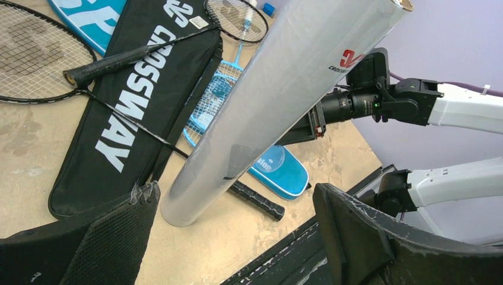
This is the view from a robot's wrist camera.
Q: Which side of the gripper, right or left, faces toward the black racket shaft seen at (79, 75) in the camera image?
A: left
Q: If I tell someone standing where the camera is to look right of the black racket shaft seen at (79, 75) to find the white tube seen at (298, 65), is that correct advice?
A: yes
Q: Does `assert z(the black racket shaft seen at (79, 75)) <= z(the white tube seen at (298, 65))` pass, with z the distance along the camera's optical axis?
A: no
